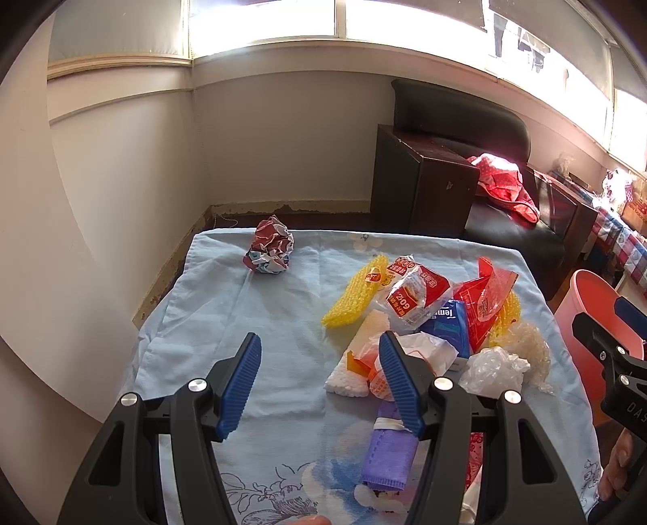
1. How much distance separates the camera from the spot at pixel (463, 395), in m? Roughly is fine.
0.06 meters
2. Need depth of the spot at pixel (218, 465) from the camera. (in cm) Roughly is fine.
13 centimeters
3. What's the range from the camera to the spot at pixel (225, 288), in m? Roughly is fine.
0.28 meters
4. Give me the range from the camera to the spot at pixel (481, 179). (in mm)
769 millimeters
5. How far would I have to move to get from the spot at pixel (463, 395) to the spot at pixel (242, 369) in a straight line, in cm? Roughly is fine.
8 centimeters
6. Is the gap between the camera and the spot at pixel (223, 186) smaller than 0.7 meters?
no
